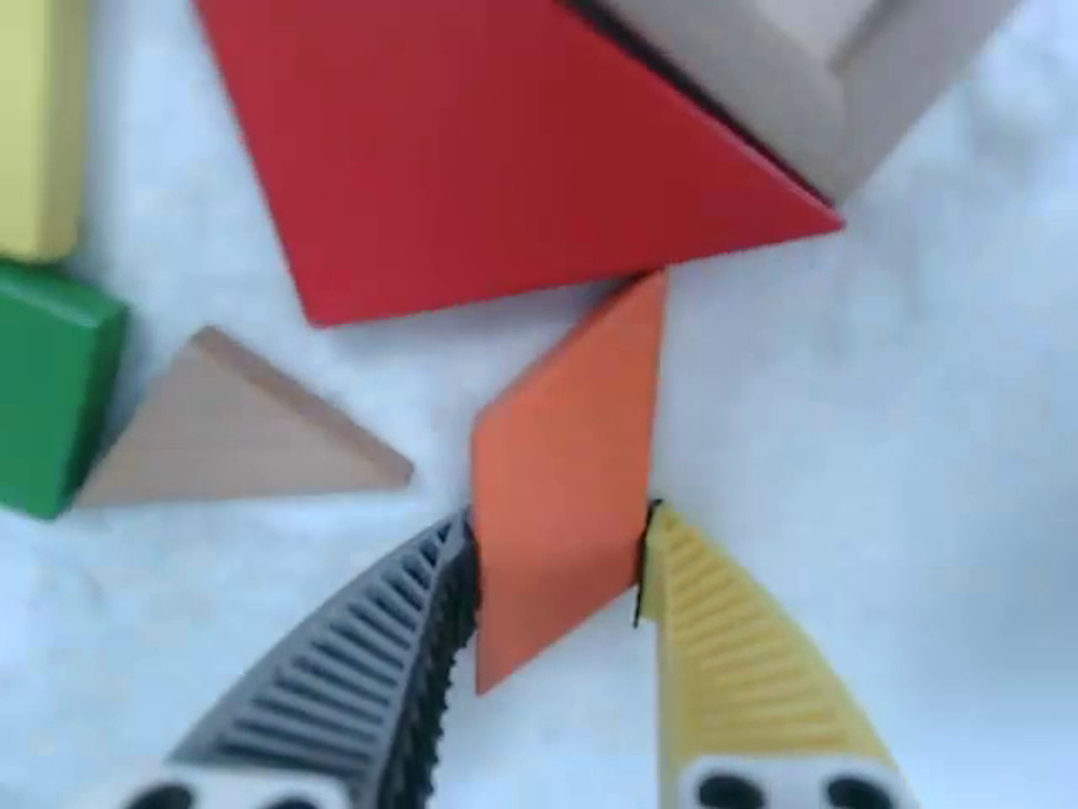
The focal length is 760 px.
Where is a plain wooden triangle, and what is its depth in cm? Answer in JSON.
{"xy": [228, 435], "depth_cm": 10.8}
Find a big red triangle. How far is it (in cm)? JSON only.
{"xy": [490, 137], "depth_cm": 9.1}
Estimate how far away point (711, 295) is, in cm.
10.5
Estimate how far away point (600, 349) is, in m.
0.099
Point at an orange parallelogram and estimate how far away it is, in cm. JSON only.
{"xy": [565, 457], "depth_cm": 10.5}
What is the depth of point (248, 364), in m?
0.108
